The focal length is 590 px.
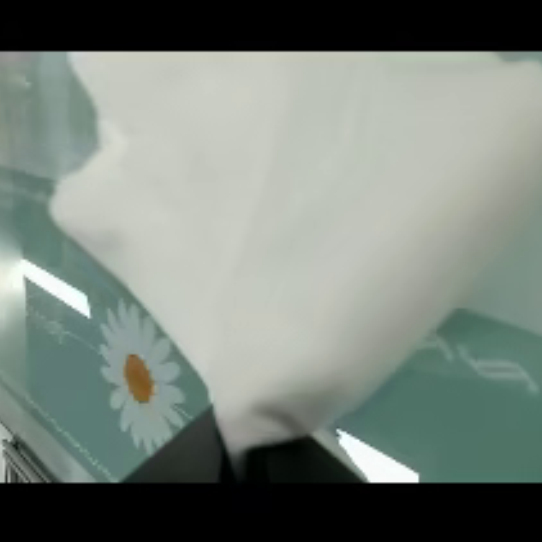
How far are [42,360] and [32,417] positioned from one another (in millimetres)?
102

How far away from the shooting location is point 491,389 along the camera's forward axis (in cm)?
24.0

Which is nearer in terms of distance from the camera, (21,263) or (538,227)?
(538,227)

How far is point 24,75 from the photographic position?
0.523 m

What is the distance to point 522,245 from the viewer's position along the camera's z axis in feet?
0.725

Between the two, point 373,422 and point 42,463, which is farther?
point 42,463

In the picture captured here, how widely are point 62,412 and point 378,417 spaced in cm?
42.4

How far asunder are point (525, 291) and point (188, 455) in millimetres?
145

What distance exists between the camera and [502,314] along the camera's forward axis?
231 millimetres

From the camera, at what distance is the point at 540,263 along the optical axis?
21.7 centimetres

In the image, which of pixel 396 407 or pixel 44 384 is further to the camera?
pixel 44 384

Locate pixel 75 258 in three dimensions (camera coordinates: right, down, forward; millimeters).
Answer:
(-172, -12, 512)

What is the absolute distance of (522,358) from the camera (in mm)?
229

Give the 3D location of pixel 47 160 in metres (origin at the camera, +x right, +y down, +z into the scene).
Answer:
(-0.197, -0.098, 0.515)

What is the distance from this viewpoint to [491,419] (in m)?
0.242

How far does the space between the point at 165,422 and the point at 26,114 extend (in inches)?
12.08

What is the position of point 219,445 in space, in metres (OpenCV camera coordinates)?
(-0.013, 0.045, 0.150)

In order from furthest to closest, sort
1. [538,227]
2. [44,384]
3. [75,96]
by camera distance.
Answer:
[44,384], [75,96], [538,227]

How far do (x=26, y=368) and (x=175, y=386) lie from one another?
324 millimetres

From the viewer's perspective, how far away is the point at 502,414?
0.238 meters

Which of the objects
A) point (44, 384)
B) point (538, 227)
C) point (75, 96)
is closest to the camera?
point (538, 227)

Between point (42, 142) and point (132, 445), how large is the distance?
0.278 meters

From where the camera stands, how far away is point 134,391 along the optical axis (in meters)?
0.472
